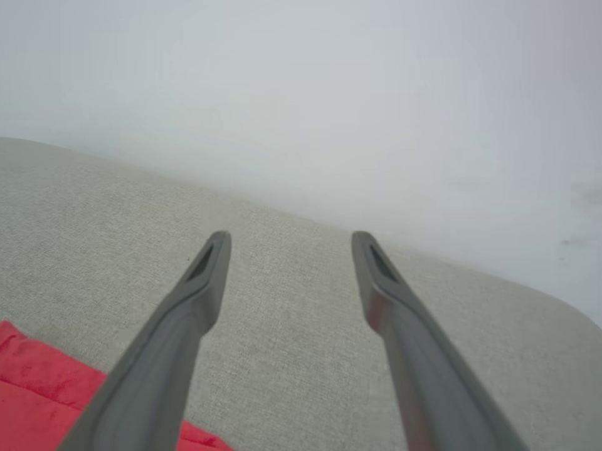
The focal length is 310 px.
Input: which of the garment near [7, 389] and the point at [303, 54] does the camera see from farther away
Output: the point at [303, 54]
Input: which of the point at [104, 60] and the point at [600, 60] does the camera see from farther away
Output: the point at [104, 60]
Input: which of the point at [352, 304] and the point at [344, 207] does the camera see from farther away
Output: the point at [344, 207]
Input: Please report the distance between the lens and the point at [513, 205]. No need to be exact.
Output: about 54 cm
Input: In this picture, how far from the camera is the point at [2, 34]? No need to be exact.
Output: about 62 cm
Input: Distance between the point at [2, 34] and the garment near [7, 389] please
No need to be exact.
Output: about 83 cm
